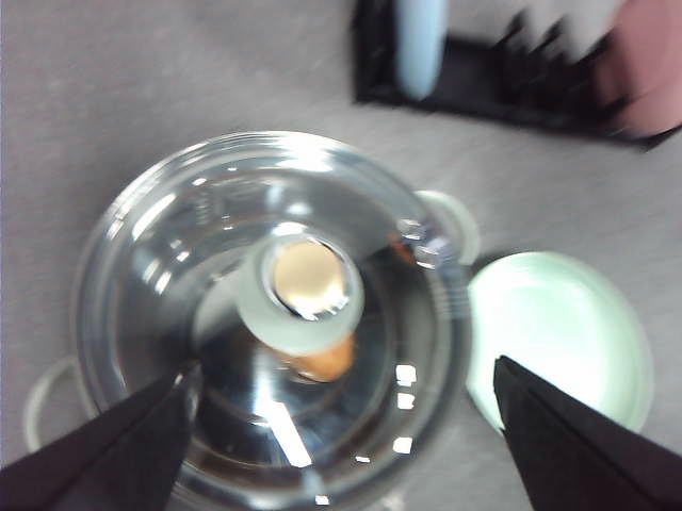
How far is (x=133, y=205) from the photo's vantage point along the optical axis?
11.70 inches

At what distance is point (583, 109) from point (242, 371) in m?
0.521

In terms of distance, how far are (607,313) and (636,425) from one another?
11.4 centimetres

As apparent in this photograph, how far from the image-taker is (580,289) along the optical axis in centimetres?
52.7

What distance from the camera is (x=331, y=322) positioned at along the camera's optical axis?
26.9 cm

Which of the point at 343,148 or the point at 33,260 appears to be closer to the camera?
the point at 343,148

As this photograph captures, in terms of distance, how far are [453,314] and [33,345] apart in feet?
1.070

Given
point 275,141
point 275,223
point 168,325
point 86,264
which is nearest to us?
point 86,264

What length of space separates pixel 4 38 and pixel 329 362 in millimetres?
452

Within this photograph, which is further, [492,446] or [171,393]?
[492,446]

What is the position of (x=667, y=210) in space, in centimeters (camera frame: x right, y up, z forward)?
(39.7, 5.6, 61.7)

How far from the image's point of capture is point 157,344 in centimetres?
35.4

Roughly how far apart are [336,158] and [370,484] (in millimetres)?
217

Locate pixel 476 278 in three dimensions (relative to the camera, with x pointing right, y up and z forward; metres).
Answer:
(0.124, -0.024, 0.492)

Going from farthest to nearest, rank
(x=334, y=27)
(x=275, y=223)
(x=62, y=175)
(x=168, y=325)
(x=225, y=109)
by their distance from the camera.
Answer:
(x=334, y=27), (x=225, y=109), (x=62, y=175), (x=275, y=223), (x=168, y=325)

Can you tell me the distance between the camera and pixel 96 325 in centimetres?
27.6

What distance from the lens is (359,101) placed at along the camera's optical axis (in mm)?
553

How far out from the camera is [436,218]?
1.160ft

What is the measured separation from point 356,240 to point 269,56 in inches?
10.65

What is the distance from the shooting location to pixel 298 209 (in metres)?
0.394

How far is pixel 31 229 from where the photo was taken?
0.413m

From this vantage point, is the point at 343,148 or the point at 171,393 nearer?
the point at 171,393

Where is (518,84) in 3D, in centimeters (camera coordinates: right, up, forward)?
(19.4, 20.2, 57.6)
